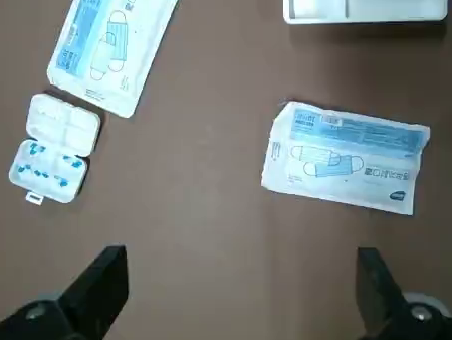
Ignore everything else; how wide is the pill box seen at (x=49, y=166)? In centimeters, please. Tell me briefly.
Answer:
Best guess: 10.8 cm.
What is the length of the pill box seen at (x=49, y=166) at its widest or tallest, whichever is longer? In centimeters, please. Answer in a sentence.
Answer:
It comes to about 17.3 cm.
What's the depth of the pill box seen at (x=49, y=166) in this frame? In centimeters, please. Tell me briefly.
Answer:
62.1 cm from the camera.
